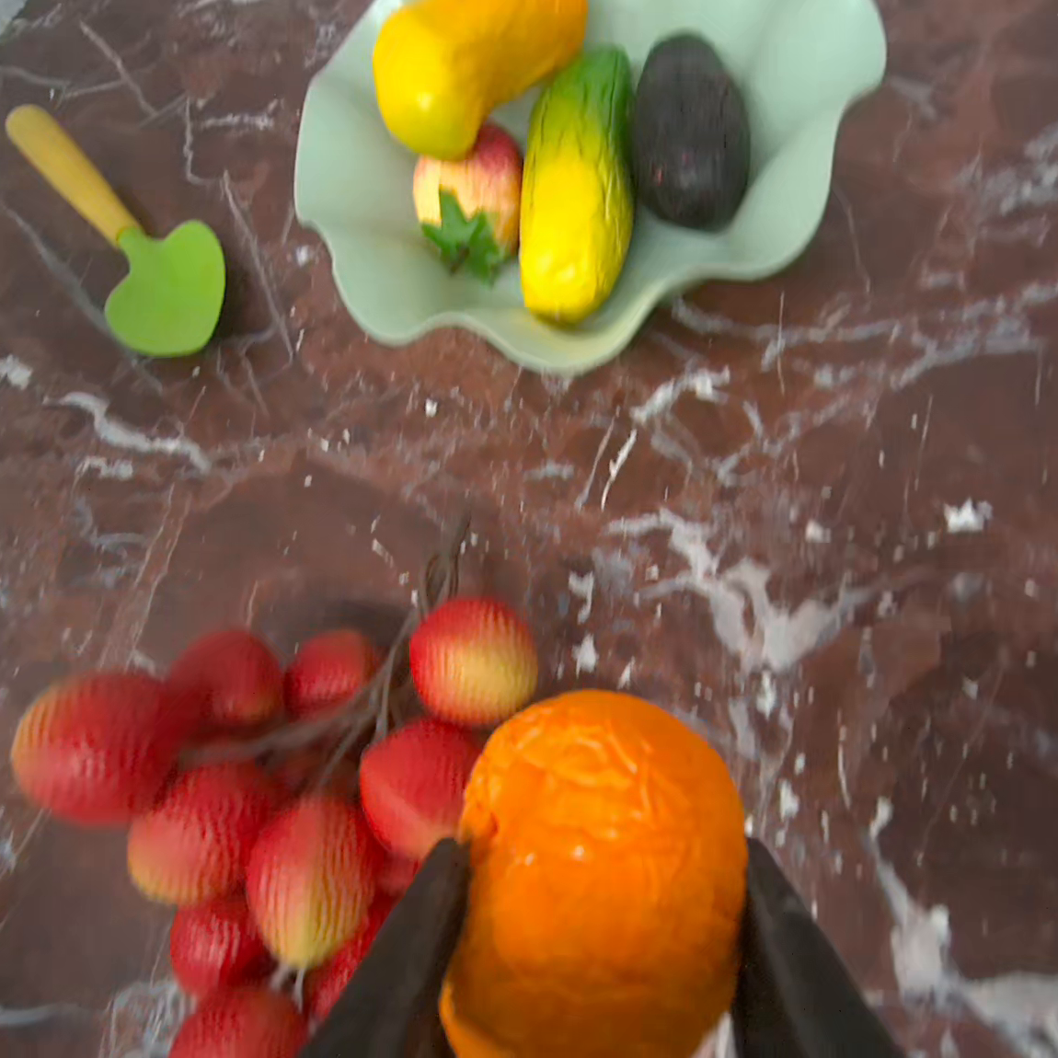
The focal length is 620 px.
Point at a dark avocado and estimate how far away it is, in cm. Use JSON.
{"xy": [688, 112], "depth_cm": 23.5}
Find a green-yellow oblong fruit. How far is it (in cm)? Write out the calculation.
Position in the image: (578, 209)
Endpoints: (576, 58), (576, 321)
Apparent size = 321 - 58 = 263 px
Actual size ~ 11.2 cm
Distance from the camera = focal length * actual size / apparent size = 620 * 11.2 / 263 = 26.4 cm
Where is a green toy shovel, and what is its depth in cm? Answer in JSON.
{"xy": [161, 308], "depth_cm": 33.6}
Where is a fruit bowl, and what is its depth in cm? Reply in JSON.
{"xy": [787, 13], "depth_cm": 24.4}
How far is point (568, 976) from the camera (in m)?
0.07
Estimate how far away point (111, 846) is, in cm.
25.4
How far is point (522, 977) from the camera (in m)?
0.07
